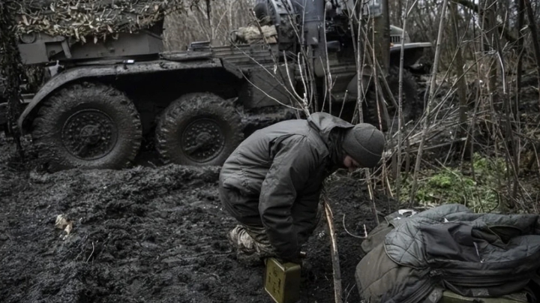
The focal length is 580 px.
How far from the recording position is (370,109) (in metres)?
8.66

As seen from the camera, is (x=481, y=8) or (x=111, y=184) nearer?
(x=481, y=8)

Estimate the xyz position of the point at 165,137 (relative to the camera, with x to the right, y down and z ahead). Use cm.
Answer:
(-139, -18, 766)

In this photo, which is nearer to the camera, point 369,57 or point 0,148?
point 369,57

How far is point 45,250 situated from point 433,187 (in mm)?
3788

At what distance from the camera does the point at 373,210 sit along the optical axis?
191 inches

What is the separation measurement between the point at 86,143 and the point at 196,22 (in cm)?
912

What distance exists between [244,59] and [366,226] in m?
3.96

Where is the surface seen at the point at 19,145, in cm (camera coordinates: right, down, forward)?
(-329, -7, 756)

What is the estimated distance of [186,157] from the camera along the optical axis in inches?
310

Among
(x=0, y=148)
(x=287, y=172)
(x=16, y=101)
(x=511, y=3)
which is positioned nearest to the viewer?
(x=287, y=172)

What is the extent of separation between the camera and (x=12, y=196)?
21.4ft

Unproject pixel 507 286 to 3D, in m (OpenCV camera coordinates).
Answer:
(1.28, 0.73, 3.12)

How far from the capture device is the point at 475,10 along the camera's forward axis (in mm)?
6188

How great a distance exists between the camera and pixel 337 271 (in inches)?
141

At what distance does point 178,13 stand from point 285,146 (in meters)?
4.81

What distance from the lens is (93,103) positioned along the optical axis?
7332 mm

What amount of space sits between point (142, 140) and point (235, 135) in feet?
4.53

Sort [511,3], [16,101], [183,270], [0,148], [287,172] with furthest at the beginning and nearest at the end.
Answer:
[0,148] → [16,101] → [511,3] → [183,270] → [287,172]

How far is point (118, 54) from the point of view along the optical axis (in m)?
7.83

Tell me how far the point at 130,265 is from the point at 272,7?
5.22 meters

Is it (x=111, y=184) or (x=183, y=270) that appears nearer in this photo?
(x=183, y=270)

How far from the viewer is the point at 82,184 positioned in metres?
6.39
